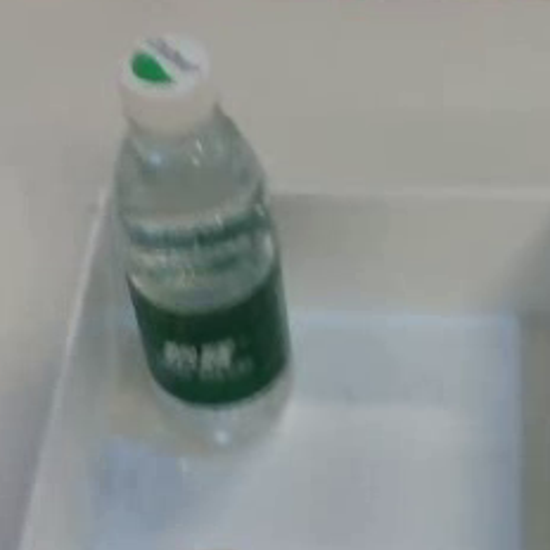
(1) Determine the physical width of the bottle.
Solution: 5.6 cm
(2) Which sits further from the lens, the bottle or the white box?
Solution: The white box
